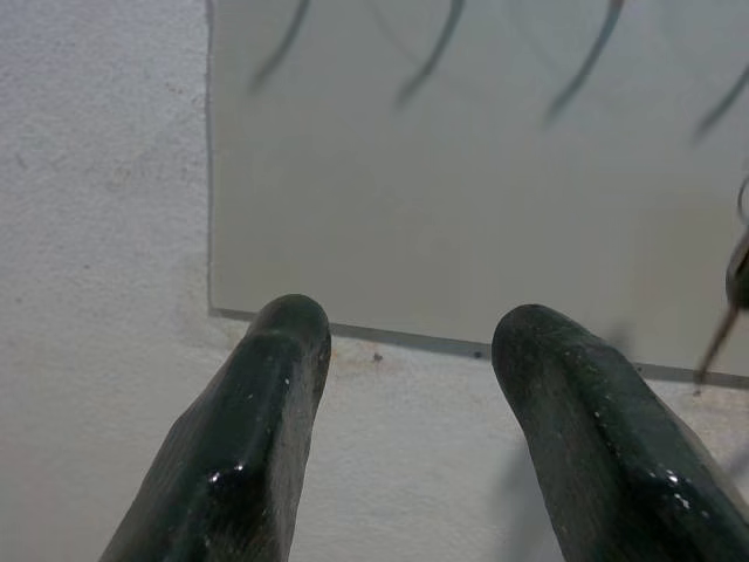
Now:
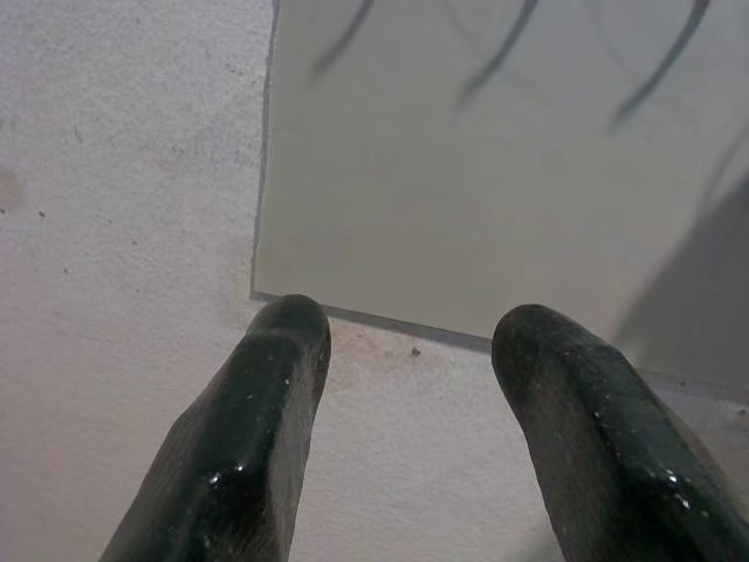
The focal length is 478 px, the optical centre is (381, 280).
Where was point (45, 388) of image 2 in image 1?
[5, 421]
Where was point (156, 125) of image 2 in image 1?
[100, 148]
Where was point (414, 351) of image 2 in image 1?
[376, 357]
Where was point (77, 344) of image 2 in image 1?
[37, 374]
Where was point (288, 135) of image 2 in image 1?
[233, 150]
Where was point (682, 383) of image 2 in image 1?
[639, 369]
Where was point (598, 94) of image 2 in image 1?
[530, 92]
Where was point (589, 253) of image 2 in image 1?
[536, 248]
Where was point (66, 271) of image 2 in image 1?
[19, 300]
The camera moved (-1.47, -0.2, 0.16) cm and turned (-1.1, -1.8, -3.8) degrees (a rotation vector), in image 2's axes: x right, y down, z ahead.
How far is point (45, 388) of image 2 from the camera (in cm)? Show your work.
Match in image 1: (5, 421)
Lens distortion: small
Without the rotation = (5, 421) rotated by (1.1, 1.8, 3.8) degrees = (23, 384)
Disparity in x = 23 - 45 = -22 px
Pixels from centre = 23 - 381 = -358 px
Depth = (focal length * move right - pixels from centre * move ahead) / disparity = (478 * (-1.47) - (-358) * 0.16) / (-22) = (-702.66 - (-57.28)) / (-22) = -645.38 / (-22) = 29.3 cm
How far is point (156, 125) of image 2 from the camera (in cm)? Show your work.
Match in image 1: (100, 148)
Lens distortion: small
Without the rotation = (100, 148) rotated by (1.1, 1.8, 3.8) degrees = (128, 123)
Disparity in x = 128 - 156 = -28 px
Pixels from centre = 128 - 381 = -253 px
Depth = (focal length * move right - pixels from centre * move ahead) / disparity = (478 * (-1.47) - (-253) * 0.16) / (-28) = (-702.66 - (-40.48)) / (-28) = -662.18 / (-28) = 23.6 cm
